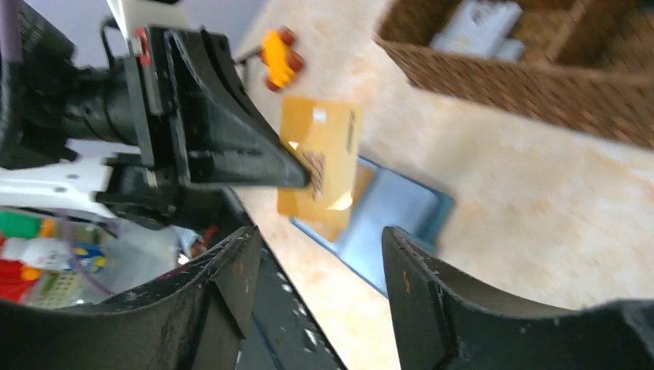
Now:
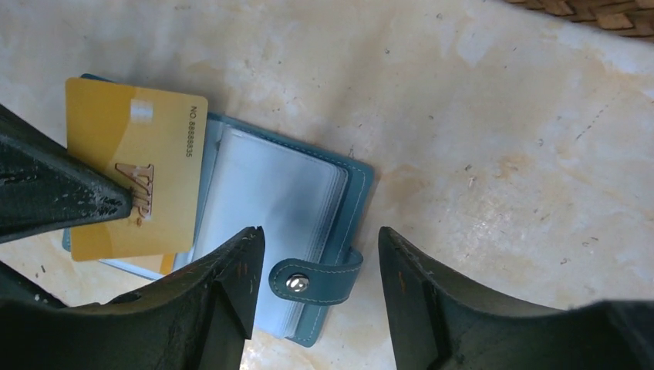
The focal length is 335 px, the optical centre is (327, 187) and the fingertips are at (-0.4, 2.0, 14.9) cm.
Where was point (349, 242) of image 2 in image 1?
[433, 240]
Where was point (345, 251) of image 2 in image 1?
[429, 244]
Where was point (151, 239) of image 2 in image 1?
[321, 211]
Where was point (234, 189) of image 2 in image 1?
[380, 198]
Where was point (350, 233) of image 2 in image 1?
[435, 234]
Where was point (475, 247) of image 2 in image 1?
[511, 256]
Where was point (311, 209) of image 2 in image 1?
[414, 214]
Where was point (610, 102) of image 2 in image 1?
[606, 176]
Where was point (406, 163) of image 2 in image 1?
[475, 199]
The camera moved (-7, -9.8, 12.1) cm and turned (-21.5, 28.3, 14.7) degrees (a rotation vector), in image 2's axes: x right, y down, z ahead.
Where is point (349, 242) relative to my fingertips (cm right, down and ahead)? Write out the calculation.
In image 1: (433, 240)
Lens distortion: small
Corrected for the turn = (433, 240) rotated by (21.5, -28.3, -14.7) degrees = (257, 105)
Disparity in y = 105 - 242 = -137 px
Pixels from centre = 105 - 187 = -82 px
Depth = (focal length * move down - pixels from centre * move ahead) / disparity = (335 * (-9.8) - (-82) * 12.1) / (-137) = (-3283 - (-992.2)) / (-137) = -2290.8 / (-137) = 16.7 cm
Right of the camera = (x - centre x) * depth / focal length = (349 - 327) * 16.7 / 335 = 1.1 cm
Down from the camera = (y - centre y) * depth / focal length = (242 - 187) * 16.7 / 335 = 2.7 cm
From the fingertips = (right, down, depth) - fingertips = (1.1, 2.7, 16.7) - (-0.4, 2.0, 14.9) = (1.5, 0.7, 1.8) cm
Between the fingers? no
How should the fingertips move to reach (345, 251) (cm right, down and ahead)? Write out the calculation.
In image 1: (429, 244)
Lens distortion: small
Corrected for the turn = (429, 244) rotated by (21.5, -28.3, -14.7) degrees = (254, 110)
Disparity in y = 110 - 251 = -141 px
Pixels from centre = 110 - 187 = -77 px
Depth = (focal length * move down - pixels from centre * move ahead) / disparity = (335 * (-9.8) - (-77) * 12.1) / (-141) = (-3283 - (-931.7)) / (-141) = -2351.3 / (-141) = 16.7 cm
Right of the camera = (x - centre x) * depth / focal length = (345 - 327) * 16.7 / 335 = 0.9 cm
Down from the camera = (y - centre y) * depth / focal length = (251 - 187) * 16.7 / 335 = 3.2 cm
From the fingertips = (right, down, depth) - fingertips = (0.9, 3.2, 16.7) - (-0.4, 2.0, 14.9) = (1.3, 1.2, 1.8) cm
Between the fingers? no
